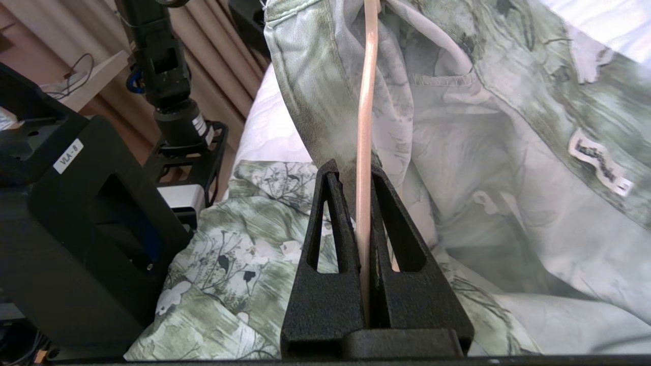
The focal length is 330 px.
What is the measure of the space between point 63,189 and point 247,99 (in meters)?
1.528

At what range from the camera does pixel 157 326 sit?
1.148ft

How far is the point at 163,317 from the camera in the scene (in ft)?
1.169

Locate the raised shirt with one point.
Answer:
[508, 152]

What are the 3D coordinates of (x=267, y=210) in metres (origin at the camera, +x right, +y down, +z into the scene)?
(-0.076, 0.033, 0.421)

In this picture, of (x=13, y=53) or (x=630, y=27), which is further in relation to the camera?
(x=13, y=53)

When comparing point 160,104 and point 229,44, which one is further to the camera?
point 229,44

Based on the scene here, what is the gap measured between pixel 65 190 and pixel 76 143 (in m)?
0.047

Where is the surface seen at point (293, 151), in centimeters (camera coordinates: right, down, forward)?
(-5.6, -5.7, 56.0)

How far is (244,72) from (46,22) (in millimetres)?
786

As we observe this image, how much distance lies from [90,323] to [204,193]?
10.36 inches

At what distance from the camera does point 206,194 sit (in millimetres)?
585

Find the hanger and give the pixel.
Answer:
[365,101]

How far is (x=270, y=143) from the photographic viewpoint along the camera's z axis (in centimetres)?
61.6

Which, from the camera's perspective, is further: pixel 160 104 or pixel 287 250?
pixel 160 104

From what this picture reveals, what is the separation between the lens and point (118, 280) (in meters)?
0.341

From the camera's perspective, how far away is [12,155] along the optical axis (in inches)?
10.27

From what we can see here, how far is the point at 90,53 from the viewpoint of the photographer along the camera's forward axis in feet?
4.389

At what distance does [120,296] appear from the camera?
1.125 ft
